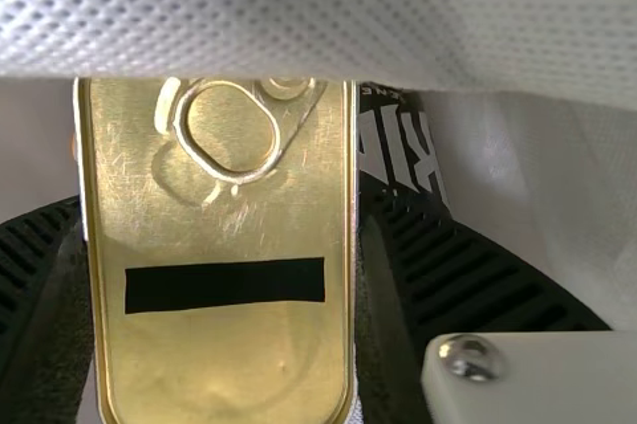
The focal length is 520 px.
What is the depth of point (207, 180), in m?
0.10
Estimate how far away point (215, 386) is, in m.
0.11
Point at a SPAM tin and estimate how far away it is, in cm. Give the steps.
Position in the image: (226, 367)
Opposite edges: (92, 273), (351, 273)
Size in the image = 351 - 92 = 259 px
Physical size ≈ 5.2 cm
Distance from the camera = focal length × physical size / size in the image = 520 × 5.2 / 259 = 10.4 cm
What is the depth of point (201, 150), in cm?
10.2
